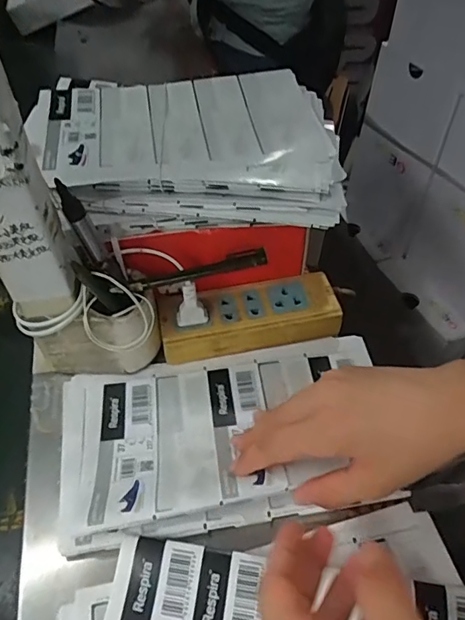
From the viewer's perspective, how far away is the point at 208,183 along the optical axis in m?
0.383

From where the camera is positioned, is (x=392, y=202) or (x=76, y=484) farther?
(x=392, y=202)

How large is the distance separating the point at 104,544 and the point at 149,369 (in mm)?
142

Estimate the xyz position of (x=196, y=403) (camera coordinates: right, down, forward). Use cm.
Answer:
(-2.9, 7.5, 39.3)

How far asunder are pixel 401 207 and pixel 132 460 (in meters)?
0.573

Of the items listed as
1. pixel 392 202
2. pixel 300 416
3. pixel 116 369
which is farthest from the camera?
pixel 392 202

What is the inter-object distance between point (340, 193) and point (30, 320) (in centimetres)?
26.2

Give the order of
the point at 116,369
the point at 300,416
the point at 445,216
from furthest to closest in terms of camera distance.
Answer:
the point at 445,216 → the point at 116,369 → the point at 300,416

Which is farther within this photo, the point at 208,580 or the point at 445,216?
the point at 445,216

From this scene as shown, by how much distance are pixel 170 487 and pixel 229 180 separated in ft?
0.757

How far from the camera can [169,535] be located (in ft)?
1.060

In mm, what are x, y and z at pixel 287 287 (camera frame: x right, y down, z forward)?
(49, -20, 436)

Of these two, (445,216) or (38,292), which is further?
(445,216)

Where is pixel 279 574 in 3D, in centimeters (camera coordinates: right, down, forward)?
(2.1, 11.9, 21.9)

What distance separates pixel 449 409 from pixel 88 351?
26.3 cm

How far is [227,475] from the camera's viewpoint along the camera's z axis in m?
0.331

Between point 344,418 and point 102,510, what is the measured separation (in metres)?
0.169

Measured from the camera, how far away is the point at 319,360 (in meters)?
0.420

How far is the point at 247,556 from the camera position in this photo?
0.308 metres

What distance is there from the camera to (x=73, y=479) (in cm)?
34.0

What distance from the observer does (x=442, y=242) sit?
2.211 ft

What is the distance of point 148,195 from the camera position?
38.3cm

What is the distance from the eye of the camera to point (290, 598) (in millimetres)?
205
